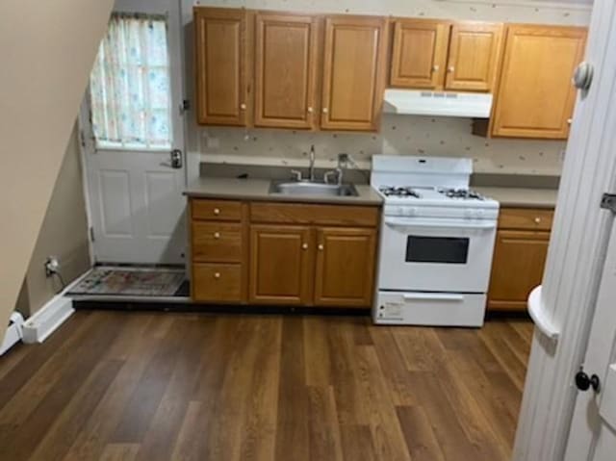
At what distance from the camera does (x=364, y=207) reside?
3.42 m

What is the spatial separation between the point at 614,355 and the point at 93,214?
4.01 metres

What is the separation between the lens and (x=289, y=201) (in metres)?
3.38

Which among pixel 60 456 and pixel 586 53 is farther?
pixel 60 456

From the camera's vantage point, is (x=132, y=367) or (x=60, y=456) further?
(x=132, y=367)

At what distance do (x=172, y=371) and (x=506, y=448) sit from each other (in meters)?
1.86

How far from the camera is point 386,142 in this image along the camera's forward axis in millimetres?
3980

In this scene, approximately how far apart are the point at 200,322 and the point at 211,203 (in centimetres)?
88

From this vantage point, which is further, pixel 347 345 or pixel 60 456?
pixel 347 345

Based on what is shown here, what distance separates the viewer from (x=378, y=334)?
344 cm

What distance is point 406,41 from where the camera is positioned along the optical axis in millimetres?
3461

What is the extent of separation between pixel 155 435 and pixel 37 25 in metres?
1.87

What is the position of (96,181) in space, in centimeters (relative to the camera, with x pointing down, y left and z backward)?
(-42, 180, -410)

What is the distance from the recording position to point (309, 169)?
399 centimetres

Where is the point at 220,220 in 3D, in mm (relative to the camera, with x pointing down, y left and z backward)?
(-68, 620, -3430)

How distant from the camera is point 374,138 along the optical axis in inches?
156

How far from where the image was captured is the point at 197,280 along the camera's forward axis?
11.6 feet

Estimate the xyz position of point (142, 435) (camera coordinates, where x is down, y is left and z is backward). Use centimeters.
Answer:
(99, 80, -233)

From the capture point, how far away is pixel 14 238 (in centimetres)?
127

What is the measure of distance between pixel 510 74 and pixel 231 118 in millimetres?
2057

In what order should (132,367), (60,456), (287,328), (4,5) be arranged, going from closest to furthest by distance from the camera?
(4,5) → (60,456) → (132,367) → (287,328)

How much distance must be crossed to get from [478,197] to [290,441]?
2.19m

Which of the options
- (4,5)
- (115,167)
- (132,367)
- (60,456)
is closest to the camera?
(4,5)
